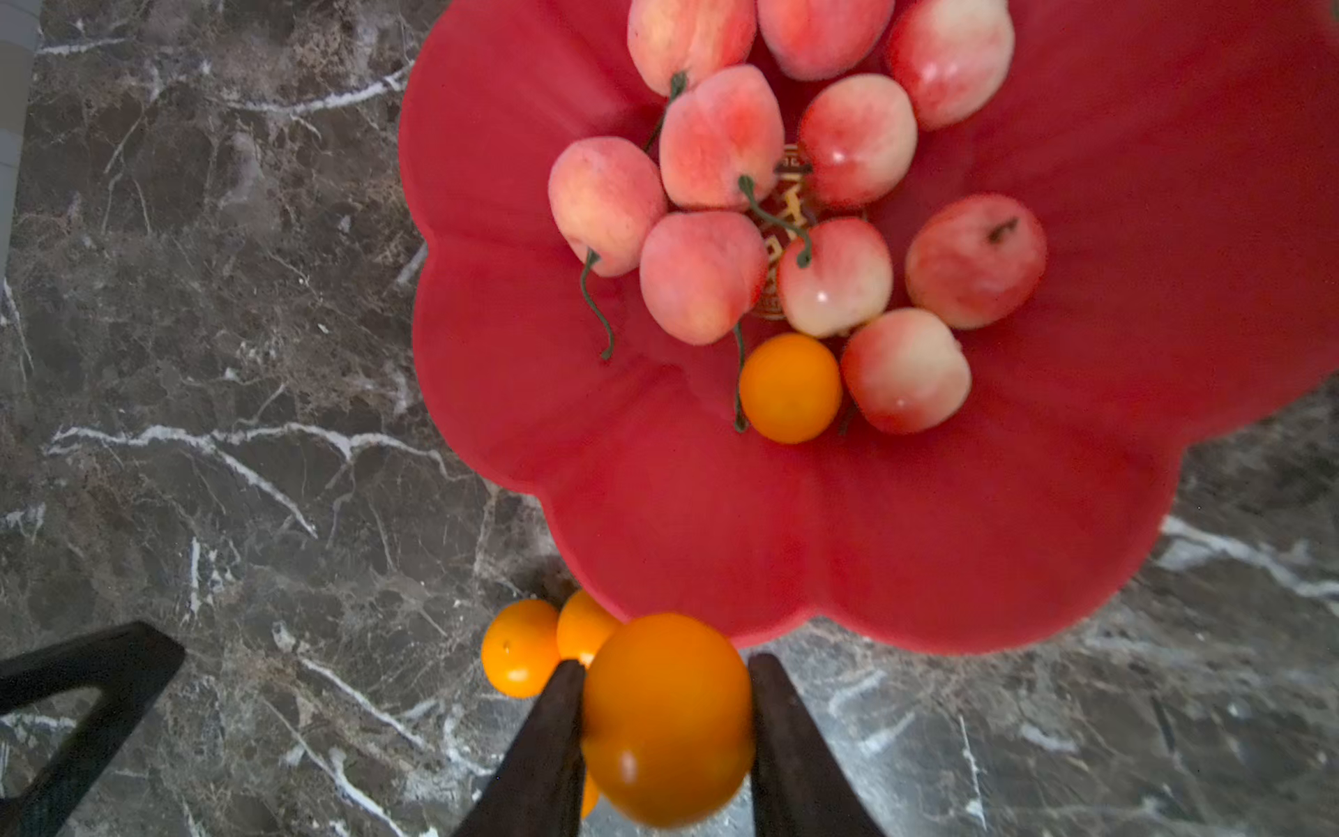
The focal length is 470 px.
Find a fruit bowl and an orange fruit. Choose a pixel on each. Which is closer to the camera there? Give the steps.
Fruit bowl: at (1160, 126), depth ~ 12.0 cm
Orange fruit: at (518, 652), depth ~ 17.4 cm
Comparison: 12.0 < 17.4
Answer: fruit bowl
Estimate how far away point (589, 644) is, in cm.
16.6
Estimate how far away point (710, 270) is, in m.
0.142
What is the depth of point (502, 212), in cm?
17.4
